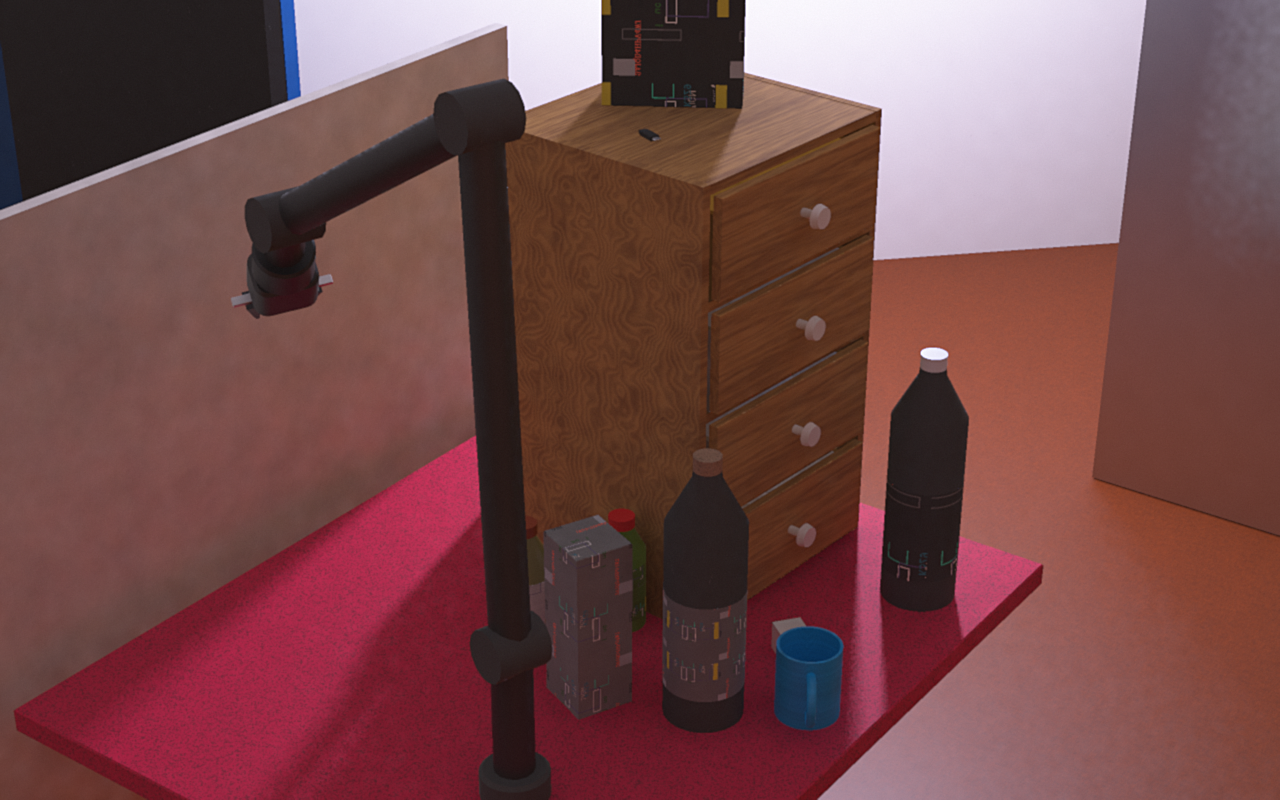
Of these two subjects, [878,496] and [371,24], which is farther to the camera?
[371,24]

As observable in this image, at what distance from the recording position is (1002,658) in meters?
3.706

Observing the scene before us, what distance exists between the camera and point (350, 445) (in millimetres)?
2722

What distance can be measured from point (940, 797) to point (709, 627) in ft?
4.264

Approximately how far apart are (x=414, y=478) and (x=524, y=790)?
2.339ft

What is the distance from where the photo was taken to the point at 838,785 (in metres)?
3.386

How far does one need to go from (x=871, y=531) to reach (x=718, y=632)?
0.481 meters

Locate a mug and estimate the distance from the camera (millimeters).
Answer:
(808, 678), 2210 millimeters

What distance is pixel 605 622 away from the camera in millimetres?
2233

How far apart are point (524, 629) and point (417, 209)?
2.696ft

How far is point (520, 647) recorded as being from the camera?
204.7 cm

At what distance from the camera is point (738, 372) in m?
2.299

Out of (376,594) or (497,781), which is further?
(376,594)

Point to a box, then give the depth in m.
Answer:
[589, 615], 2.217 m

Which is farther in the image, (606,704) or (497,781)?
(606,704)

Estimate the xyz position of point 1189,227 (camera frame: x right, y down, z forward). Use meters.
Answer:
(1.021, -0.320, 3.944)

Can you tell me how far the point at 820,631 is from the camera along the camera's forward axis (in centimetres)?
227.3

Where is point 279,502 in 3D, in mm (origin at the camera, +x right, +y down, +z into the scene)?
(-448, 127, 2638)

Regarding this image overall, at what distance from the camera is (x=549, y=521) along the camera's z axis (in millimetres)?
2516
